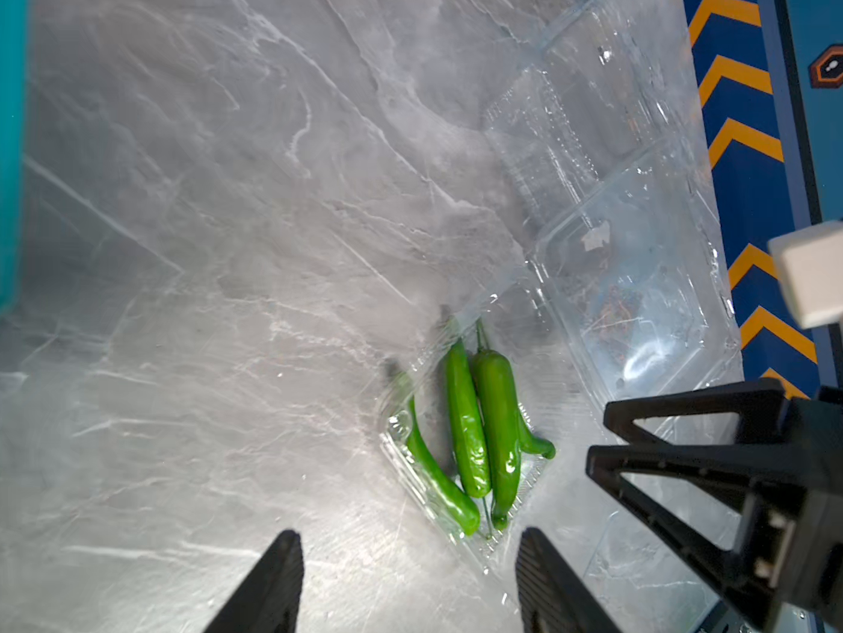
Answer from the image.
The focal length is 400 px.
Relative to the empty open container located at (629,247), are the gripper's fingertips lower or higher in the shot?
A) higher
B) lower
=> B
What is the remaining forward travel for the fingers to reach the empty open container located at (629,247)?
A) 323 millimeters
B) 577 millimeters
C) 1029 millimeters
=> A
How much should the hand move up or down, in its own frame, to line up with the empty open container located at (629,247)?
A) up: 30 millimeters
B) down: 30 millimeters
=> B
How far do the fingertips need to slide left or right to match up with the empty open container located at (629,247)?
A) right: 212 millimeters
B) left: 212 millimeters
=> A
